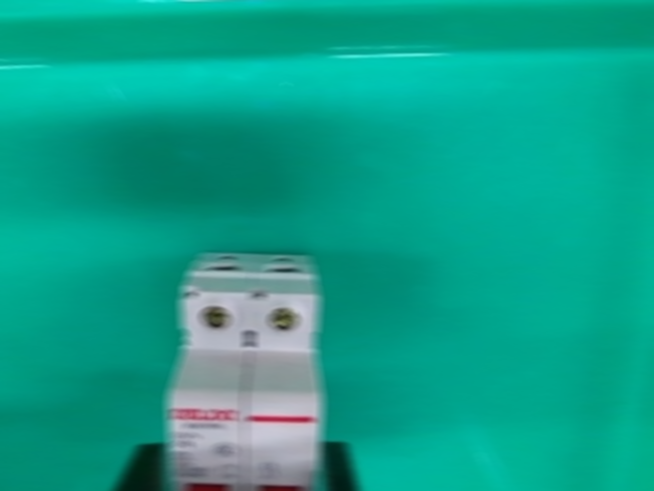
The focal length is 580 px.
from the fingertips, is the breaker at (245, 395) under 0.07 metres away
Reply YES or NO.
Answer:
YES
